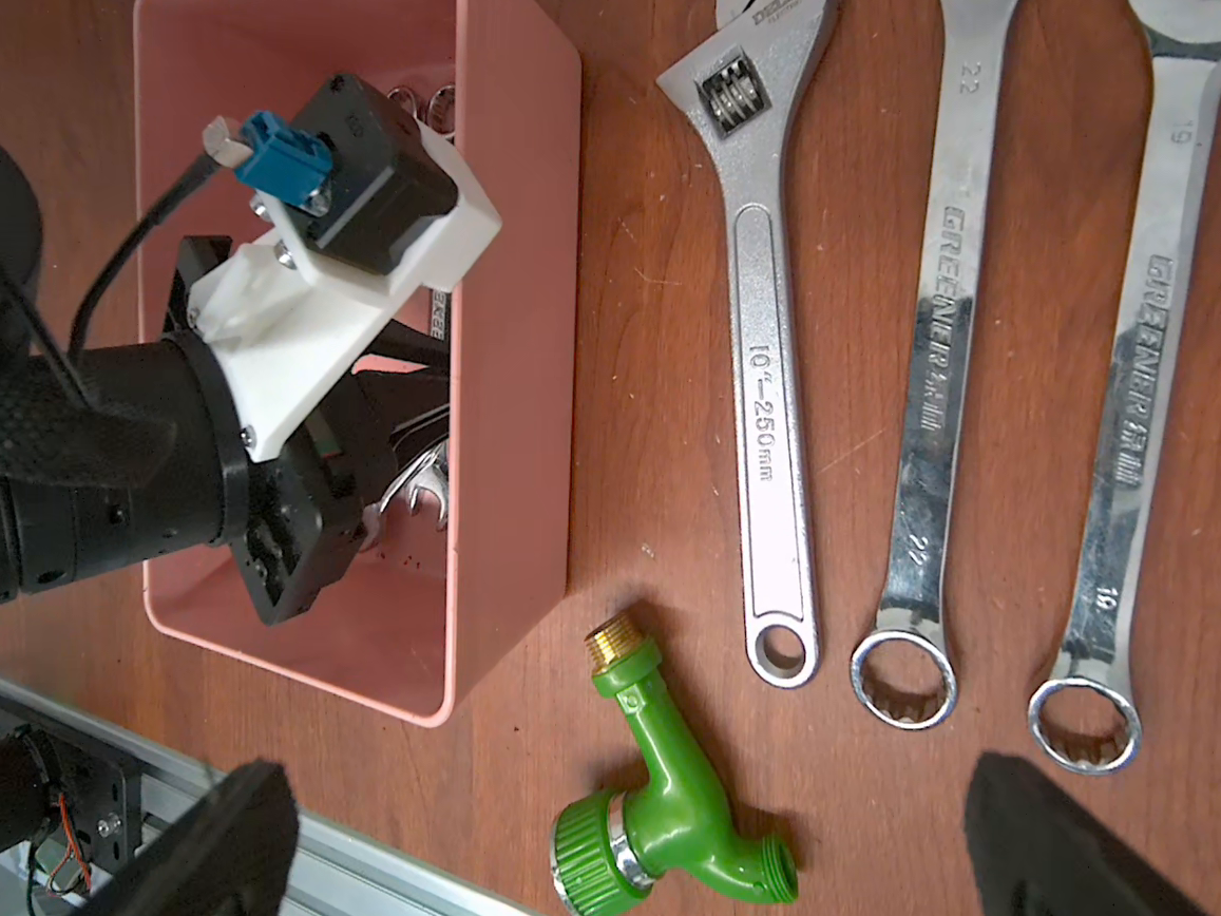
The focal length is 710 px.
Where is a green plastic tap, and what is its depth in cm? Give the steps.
Position in the image: (623, 836)
Endpoints: (551, 857), (707, 757)
Size in pixels = sqrt((707 - 551)^2 + (857 - 757)^2) = 185 px
True size: about 6.7 cm
Depth = focal length * true size / size in pixels = 710 * 6.7 / 185 = 25.7 cm
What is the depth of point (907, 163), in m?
0.23
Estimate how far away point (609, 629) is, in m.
0.26
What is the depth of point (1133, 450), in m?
0.20
